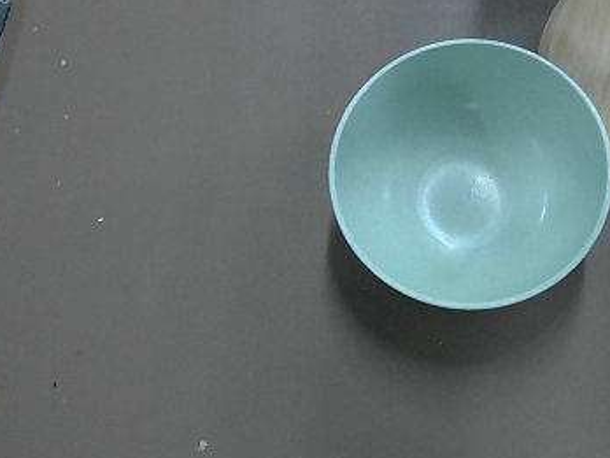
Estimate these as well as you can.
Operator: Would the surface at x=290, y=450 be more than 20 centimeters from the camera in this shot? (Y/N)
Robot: Y
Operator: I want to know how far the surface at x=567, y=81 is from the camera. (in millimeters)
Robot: roughly 383 millimeters
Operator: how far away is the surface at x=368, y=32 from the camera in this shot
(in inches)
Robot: roughly 18.4 inches
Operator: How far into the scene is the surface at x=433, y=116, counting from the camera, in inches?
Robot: roughly 16.7 inches
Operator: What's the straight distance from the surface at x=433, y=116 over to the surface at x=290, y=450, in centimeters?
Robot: roughly 18.9 centimeters
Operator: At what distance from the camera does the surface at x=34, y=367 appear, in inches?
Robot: roughly 18.0 inches
